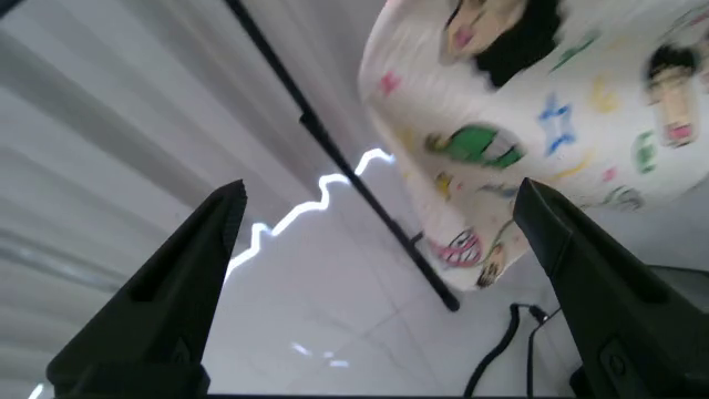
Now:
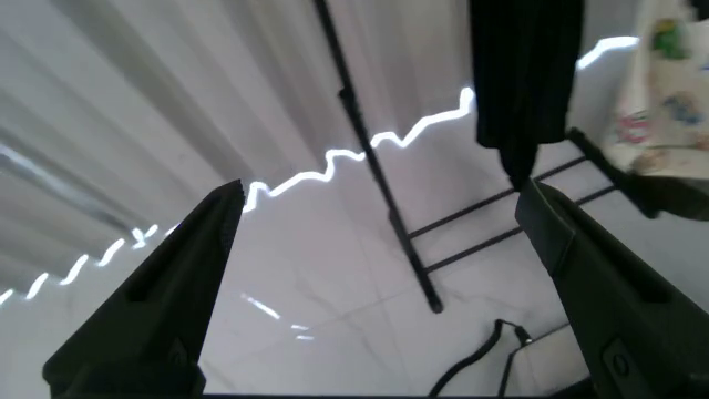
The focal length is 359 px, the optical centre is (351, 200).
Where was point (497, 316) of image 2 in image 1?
[513, 300]
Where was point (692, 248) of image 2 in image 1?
[690, 190]
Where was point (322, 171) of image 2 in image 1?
[318, 199]
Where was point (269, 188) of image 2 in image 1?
[270, 228]
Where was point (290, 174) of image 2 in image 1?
[287, 209]
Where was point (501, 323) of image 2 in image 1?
[517, 307]
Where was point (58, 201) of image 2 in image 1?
[71, 284]
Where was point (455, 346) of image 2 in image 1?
[480, 340]
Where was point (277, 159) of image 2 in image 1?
[270, 197]
